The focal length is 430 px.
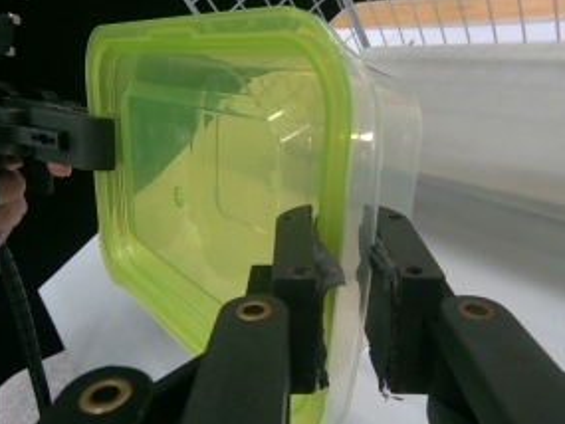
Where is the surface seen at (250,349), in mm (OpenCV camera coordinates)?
(-4, 20, 61)

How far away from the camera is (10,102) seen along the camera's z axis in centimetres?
22.6

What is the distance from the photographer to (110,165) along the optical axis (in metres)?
0.239

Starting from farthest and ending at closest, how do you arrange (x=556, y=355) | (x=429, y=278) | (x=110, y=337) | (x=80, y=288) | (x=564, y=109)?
(x=80, y=288) > (x=110, y=337) > (x=564, y=109) > (x=556, y=355) > (x=429, y=278)

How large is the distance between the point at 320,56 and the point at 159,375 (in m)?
0.307

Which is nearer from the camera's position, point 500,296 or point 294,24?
point 294,24

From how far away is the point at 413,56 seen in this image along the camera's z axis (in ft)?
1.357

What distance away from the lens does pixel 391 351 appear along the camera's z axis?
7.6 centimetres

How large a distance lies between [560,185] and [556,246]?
0.038m

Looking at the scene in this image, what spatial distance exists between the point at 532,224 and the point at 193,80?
21.2 centimetres

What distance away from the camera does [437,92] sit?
36.2 centimetres

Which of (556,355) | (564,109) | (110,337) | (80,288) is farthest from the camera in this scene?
(80,288)

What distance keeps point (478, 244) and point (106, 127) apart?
22.8 centimetres

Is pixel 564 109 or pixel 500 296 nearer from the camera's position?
pixel 500 296

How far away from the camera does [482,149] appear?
0.296 metres

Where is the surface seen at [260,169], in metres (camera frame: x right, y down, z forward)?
(-0.009, -0.017, 0.178)

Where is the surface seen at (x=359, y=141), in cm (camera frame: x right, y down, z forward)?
(1.7, -1.5, 9.2)

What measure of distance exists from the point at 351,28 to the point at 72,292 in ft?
1.432

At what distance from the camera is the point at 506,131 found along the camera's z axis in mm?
294

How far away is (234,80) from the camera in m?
0.180

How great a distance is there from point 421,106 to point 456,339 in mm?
330

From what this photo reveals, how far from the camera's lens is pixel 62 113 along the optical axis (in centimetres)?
21.9

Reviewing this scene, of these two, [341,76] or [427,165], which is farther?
[427,165]
